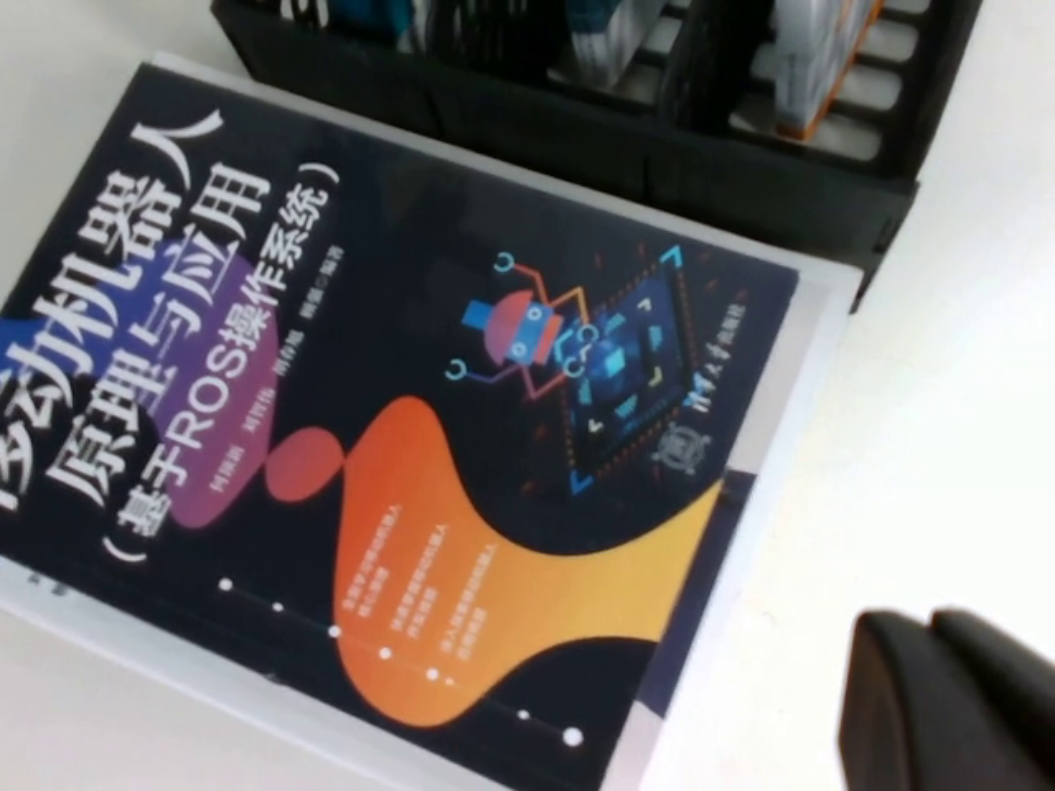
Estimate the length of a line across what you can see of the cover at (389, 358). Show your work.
Actual size ≈ 17.4 cm
Edge pixels: (285, 685), (452, 164)
Size in the image = √((452 - 285)² + (685 - 164)²) = 547 px
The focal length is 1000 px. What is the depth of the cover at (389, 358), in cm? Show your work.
Distance = focal length × actual size / size in the image = 1000 × 17.4 / 547 = 31.8 cm
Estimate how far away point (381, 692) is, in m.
0.288
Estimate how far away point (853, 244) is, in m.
0.340
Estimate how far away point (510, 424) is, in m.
0.307
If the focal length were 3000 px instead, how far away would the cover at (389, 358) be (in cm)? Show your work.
Distance = focal length × actual size / size in the image = 3000 × 17.4 / 547 = 95.4 cm
